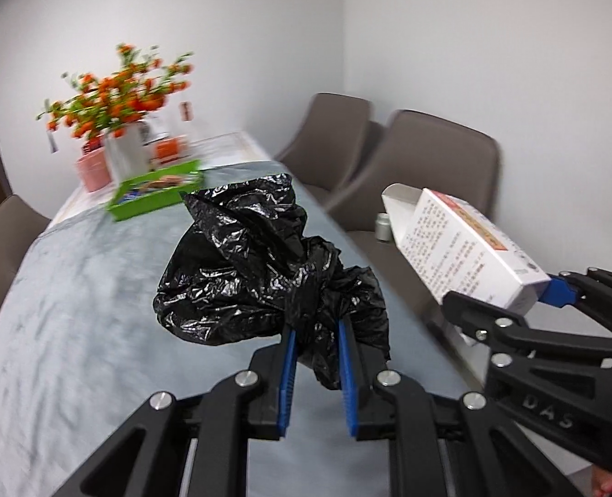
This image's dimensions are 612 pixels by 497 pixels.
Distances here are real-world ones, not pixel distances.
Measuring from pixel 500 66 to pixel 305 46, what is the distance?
0.84 meters

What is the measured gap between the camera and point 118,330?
311 mm

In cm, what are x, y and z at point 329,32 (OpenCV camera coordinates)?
(9.4, -97.0, 98.0)

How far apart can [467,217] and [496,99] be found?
659 mm

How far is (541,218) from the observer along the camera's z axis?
50.6cm

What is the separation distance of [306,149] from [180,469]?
3.952 ft

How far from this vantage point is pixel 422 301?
0.66 meters

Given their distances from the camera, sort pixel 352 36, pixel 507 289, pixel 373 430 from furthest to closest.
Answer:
1. pixel 352 36
2. pixel 507 289
3. pixel 373 430

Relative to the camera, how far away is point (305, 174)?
1182mm

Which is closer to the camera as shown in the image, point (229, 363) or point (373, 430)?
point (373, 430)

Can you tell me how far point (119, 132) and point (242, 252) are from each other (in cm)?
68.9

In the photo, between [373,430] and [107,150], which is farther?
[107,150]

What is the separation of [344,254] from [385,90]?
838 millimetres

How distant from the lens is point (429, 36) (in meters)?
0.62

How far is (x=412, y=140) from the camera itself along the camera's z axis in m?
0.76

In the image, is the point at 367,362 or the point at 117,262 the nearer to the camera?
the point at 367,362

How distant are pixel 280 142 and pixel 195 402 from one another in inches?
50.21

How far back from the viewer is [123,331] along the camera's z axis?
1.021ft

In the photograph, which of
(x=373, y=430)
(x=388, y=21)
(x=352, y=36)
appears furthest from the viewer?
(x=352, y=36)

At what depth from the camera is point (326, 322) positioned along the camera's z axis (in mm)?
105

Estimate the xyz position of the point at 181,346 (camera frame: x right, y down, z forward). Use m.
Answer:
(-0.149, 0.115, 0.296)

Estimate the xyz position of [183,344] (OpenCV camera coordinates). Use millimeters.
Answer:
(-147, 113, 298)

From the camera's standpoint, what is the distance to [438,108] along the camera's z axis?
0.73 meters
